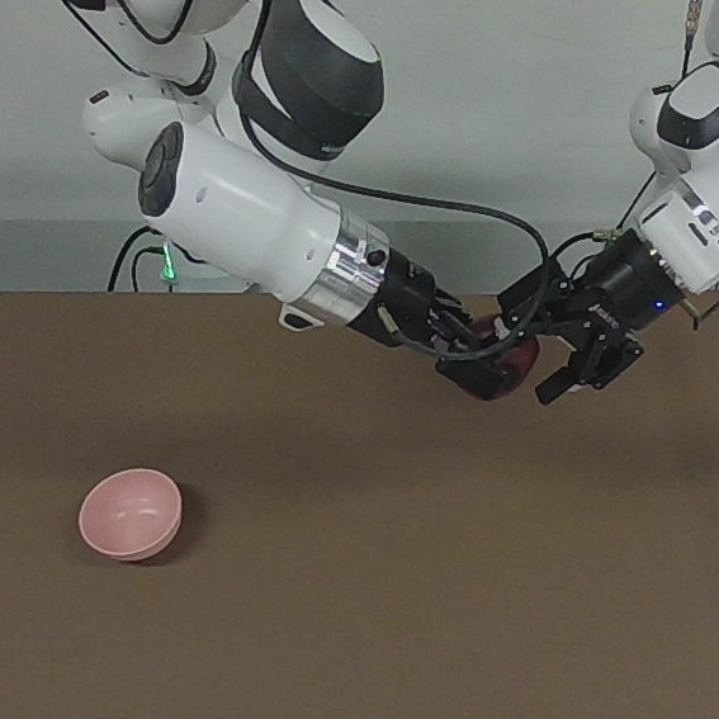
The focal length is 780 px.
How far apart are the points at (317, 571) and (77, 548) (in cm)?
29.8
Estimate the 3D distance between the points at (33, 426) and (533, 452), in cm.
69.1
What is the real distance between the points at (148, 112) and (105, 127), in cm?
6.2
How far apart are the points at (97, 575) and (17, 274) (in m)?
1.411
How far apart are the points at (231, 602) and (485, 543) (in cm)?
31.7
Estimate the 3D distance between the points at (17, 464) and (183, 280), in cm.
46.4
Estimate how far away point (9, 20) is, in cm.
151.1
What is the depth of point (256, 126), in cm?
57.6
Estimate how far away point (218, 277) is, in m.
1.349
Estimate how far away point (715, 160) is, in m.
0.590
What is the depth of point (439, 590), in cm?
94.0
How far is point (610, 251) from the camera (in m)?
0.635
